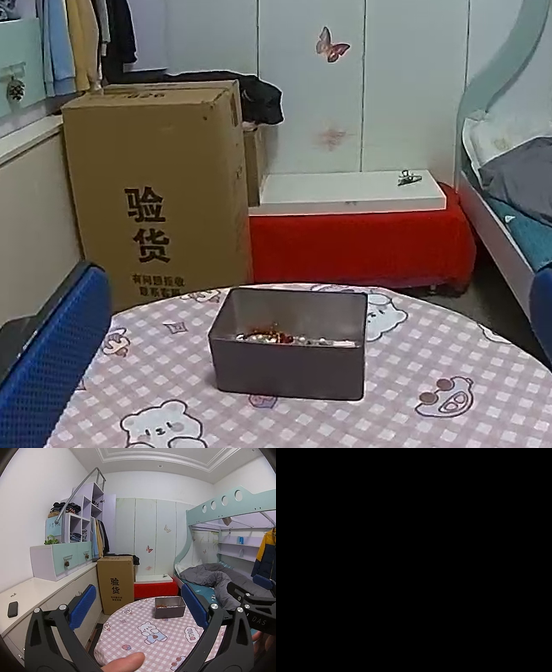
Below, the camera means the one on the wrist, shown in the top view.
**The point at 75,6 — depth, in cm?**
approx. 136.8 cm

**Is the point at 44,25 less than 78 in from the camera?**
yes

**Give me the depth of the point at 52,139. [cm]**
approx. 128.9 cm

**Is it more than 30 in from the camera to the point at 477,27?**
yes

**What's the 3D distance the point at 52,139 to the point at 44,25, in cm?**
approx. 34.2 cm

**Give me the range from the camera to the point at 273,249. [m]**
approx. 1.767 m

